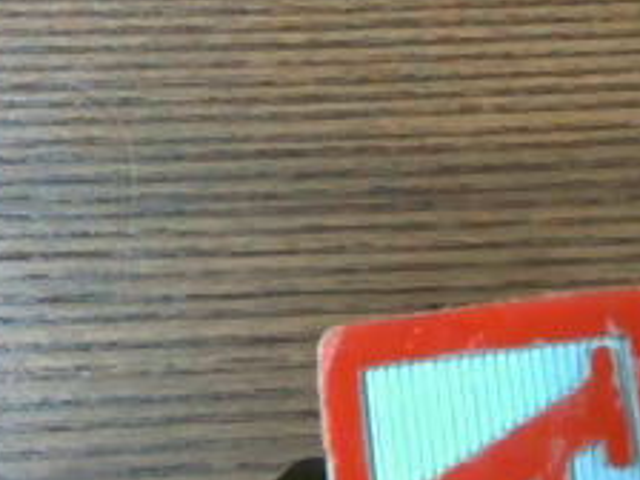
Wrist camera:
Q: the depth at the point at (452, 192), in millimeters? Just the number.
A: 109
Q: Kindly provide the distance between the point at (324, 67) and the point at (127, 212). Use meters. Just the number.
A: 0.028
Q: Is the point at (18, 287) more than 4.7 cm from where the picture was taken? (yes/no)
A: yes
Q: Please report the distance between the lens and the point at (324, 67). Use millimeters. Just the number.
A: 113
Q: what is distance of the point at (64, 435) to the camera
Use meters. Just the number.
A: 0.109
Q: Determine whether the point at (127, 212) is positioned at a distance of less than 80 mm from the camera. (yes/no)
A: no
